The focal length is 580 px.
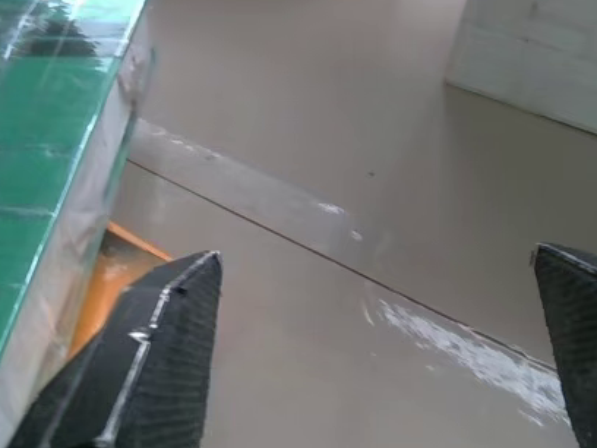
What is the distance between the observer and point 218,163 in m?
0.224

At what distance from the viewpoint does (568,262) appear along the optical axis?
0.287 ft

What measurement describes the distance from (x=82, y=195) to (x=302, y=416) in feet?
0.271

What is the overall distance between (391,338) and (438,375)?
17mm

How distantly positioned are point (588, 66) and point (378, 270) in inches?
5.19

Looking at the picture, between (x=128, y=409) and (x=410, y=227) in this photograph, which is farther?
(x=410, y=227)

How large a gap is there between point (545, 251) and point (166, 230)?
13.5 centimetres

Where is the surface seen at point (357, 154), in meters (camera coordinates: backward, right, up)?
(-0.234, 0.024, 0.028)

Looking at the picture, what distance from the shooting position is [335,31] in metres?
0.301

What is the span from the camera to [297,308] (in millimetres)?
182

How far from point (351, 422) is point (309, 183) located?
95mm

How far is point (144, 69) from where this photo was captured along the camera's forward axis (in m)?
0.203

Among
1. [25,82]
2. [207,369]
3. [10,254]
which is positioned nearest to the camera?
[207,369]

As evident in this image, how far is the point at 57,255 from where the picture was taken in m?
0.138

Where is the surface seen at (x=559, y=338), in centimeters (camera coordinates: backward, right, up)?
(-9.1, 4.2, -1.8)

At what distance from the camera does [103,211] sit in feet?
0.556

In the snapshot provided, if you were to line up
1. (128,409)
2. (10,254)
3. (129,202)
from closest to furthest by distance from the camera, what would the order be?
1. (128,409)
2. (10,254)
3. (129,202)

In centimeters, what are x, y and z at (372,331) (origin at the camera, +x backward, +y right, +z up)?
(-17.7, 2.3, -3.3)

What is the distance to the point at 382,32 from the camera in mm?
303

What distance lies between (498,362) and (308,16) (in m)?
0.215

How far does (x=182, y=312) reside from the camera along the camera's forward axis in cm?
8.3

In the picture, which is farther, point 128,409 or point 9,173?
point 9,173

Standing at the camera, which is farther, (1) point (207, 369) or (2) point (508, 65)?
(2) point (508, 65)
